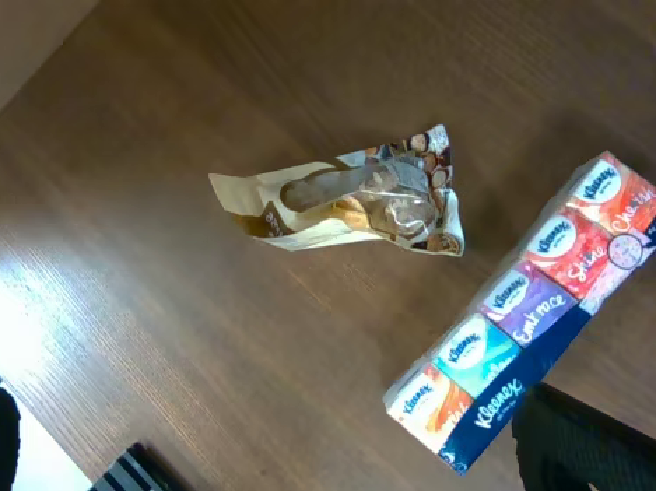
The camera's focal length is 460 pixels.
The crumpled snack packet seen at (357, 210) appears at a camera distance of 37.9 centimetres.
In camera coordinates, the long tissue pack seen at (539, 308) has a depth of 34.2 centimetres.
